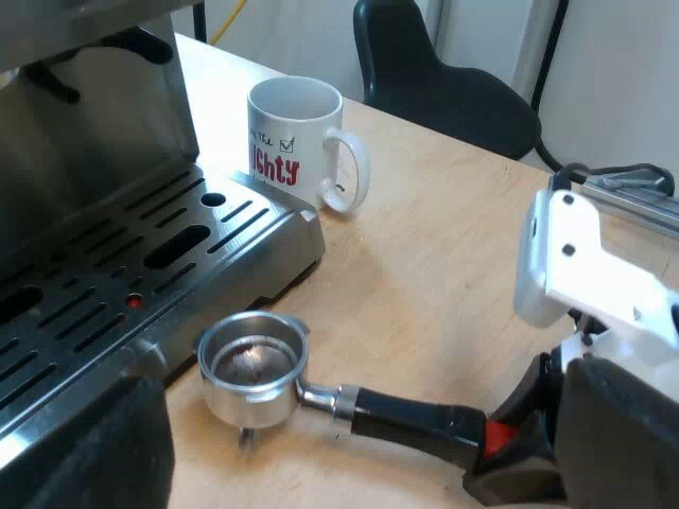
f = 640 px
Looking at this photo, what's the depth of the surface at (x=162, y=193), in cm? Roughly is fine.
49 cm.
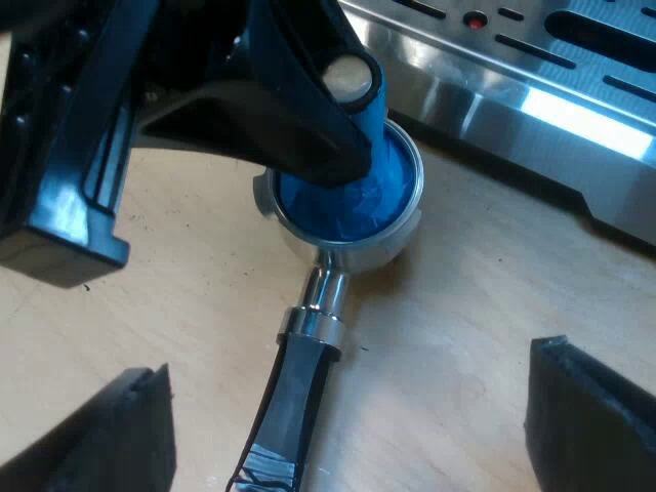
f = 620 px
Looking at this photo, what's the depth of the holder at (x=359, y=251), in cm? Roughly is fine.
23 cm.
